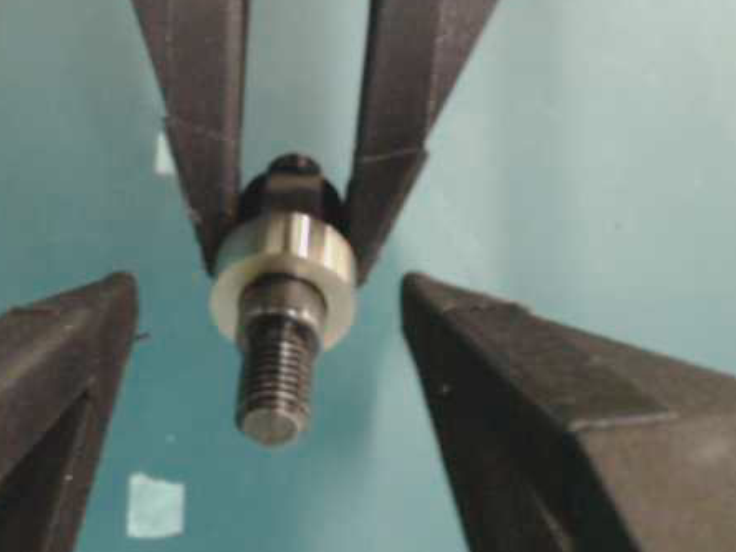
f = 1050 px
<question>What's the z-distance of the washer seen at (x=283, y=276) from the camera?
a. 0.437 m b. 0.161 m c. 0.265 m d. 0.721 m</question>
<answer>b</answer>
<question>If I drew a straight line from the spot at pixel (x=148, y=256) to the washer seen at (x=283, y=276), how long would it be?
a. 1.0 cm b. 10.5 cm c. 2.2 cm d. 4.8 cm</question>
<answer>b</answer>
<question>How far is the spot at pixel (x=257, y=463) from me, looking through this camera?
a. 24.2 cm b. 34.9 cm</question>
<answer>a</answer>
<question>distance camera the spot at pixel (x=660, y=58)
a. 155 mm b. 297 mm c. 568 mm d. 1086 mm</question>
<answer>b</answer>
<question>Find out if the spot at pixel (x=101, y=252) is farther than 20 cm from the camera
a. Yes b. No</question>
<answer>a</answer>
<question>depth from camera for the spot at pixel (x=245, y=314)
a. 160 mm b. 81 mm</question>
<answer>a</answer>
